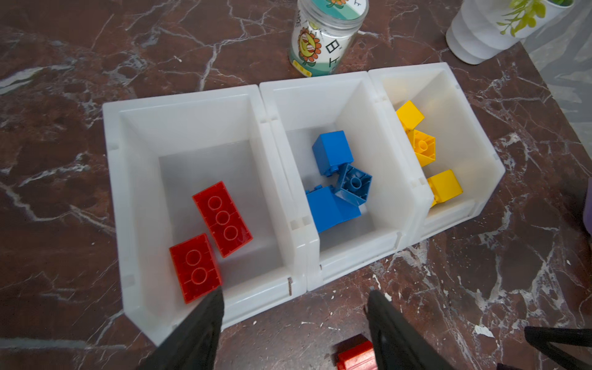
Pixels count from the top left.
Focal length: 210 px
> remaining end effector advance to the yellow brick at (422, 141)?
0.195 m
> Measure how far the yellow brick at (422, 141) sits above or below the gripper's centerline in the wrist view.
up: 0.014 m
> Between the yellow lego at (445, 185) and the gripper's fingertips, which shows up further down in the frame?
the gripper's fingertips
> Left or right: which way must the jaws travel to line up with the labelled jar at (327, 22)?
right
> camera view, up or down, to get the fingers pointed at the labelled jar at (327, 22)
up
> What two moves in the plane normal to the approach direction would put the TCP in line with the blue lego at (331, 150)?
right: 0.045 m, up: 0.011 m
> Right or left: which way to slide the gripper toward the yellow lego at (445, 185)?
right
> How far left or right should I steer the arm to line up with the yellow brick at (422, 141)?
right: 0.165 m
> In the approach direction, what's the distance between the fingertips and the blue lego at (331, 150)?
0.169 m
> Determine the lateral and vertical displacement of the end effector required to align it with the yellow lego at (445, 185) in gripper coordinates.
right: 0.192 m, down: 0.032 m
